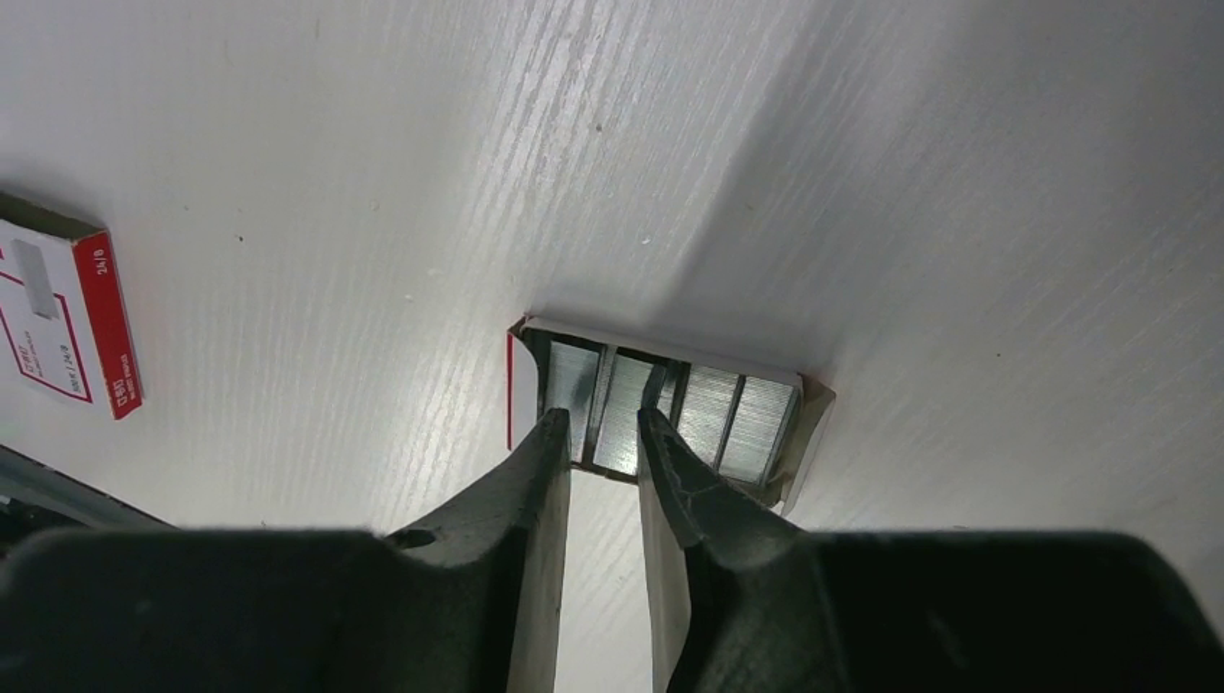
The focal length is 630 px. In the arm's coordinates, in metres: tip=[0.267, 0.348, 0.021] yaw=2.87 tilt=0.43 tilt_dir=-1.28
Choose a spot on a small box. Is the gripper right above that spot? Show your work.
Small box: pixel (61, 299)
Where the gripper would land: (608, 404)
Offset right in the picture ≈ -0.161 m
Offset up in the picture ≈ 0.012 m
Picture right, in the arm's axes = (cos(yaw), sin(yaw)) = (cos(2.87), sin(2.87)) = (-0.963, 0.268)
Picture up, in the arm's axes = (-sin(yaw), cos(yaw)) = (-0.268, -0.963)
Move = offset right × picture right + offset up × picture up = -0.161 × (-0.963, 0.268) + 0.012 × (-0.268, -0.963) = (0.152, -0.055) m
Goal = tip + move = (0.267, 0.348) + (0.152, -0.055) = (0.419, 0.293) m
Length of the move = √(0.152² + (-0.055)²) = 0.162 m
Lined up (within 0.02 m)? 0.162 ≥ 0.02, so no
